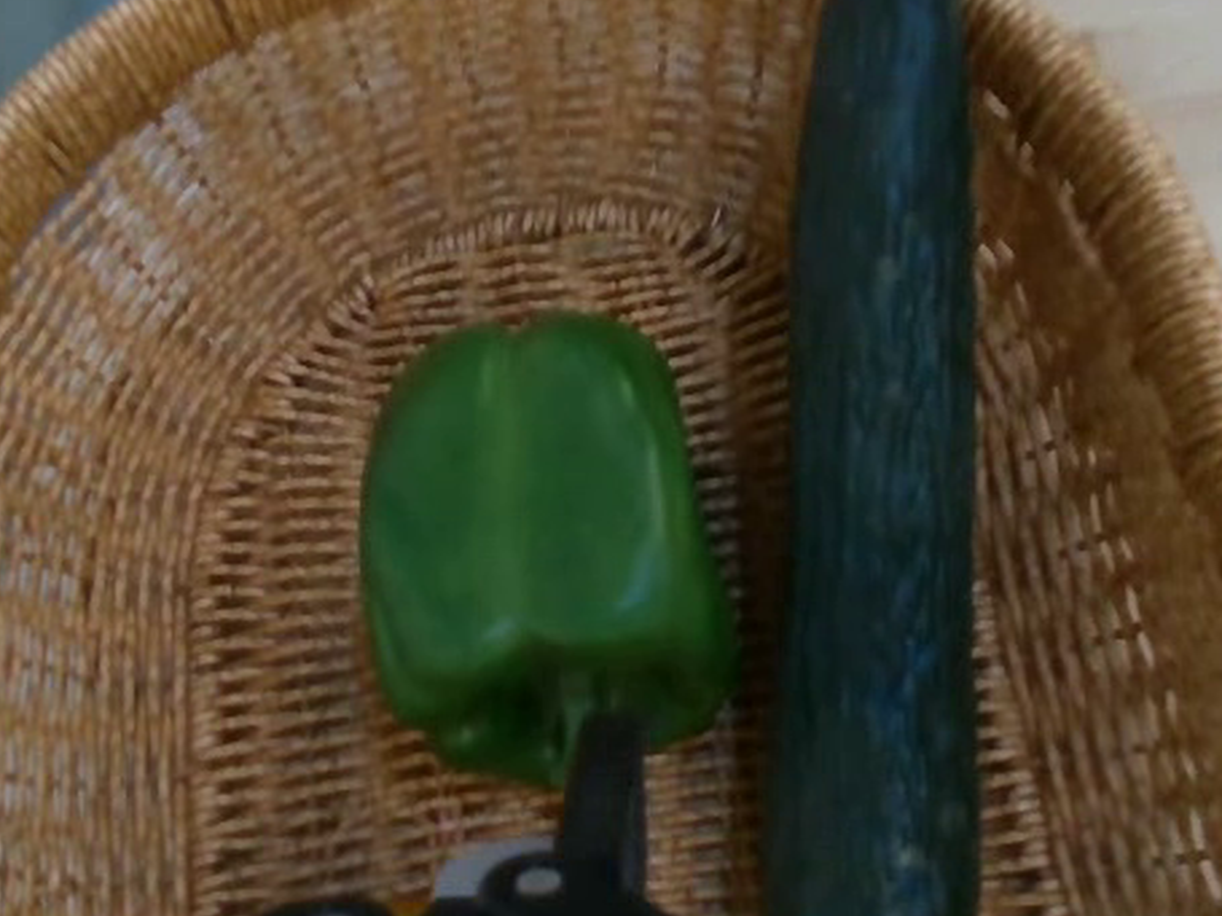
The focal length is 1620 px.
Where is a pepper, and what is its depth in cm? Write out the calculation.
Position in the image: (538, 541)
Opposite edges: (361, 597), (699, 510)
Apparent span = √((699 - 361)² + (597 - 510)²) = 349 px
Physical span ≈ 6.6 cm
Depth = focal length × physical span / apparent span = 1620 × 6.6 / 349 = 30.6 cm
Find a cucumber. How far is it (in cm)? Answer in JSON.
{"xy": [879, 500], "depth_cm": 29.3}
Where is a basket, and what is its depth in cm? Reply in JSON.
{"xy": [52, 530], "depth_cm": 35.1}
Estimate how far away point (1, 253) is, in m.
0.338
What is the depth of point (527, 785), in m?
0.332
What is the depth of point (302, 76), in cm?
36.7
